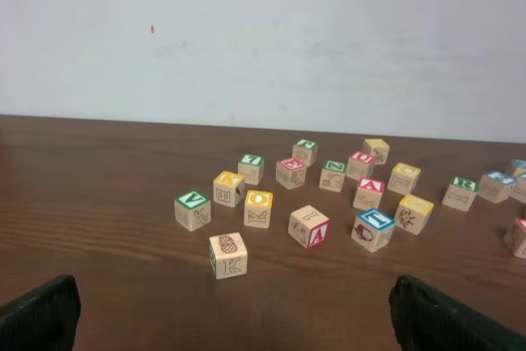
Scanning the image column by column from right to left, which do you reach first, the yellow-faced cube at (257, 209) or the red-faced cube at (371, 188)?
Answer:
the red-faced cube
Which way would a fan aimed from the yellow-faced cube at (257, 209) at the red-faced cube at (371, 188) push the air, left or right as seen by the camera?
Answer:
right
